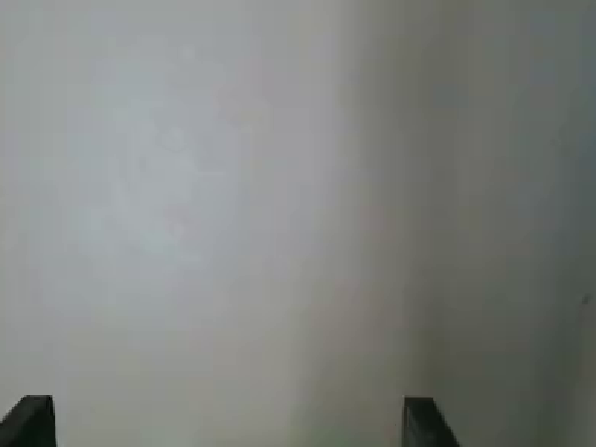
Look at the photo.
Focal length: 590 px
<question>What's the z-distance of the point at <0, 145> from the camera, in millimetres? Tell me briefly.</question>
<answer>Roughly 588 mm from the viewpoint.</answer>
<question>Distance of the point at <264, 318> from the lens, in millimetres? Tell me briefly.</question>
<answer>Somewhere near 655 mm.</answer>
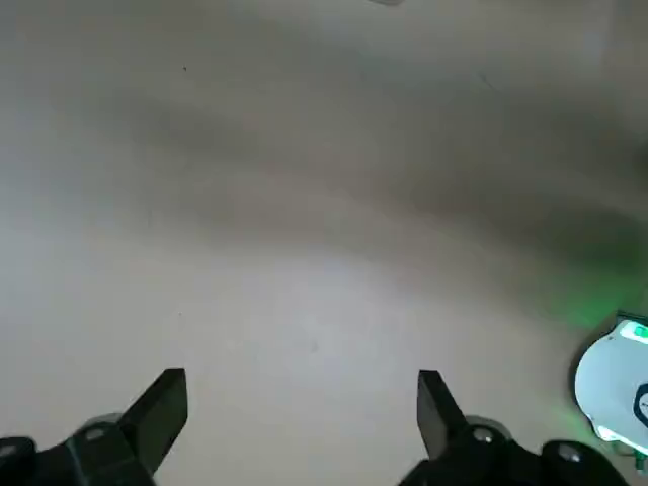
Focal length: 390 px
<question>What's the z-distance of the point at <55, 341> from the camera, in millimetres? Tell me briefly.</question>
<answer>Roughly 470 mm from the viewpoint.</answer>
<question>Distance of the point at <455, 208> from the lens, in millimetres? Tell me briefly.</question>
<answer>Somewhere near 549 mm.</answer>
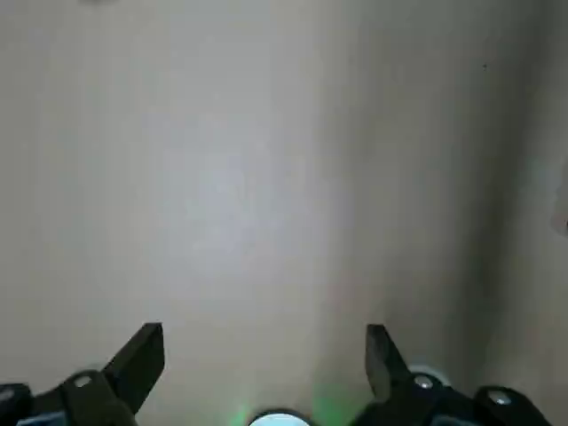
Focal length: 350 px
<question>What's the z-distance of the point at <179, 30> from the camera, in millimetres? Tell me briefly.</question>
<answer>Roughly 492 mm from the viewpoint.</answer>
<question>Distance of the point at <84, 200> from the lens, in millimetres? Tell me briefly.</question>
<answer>Somewhere near 566 mm.</answer>
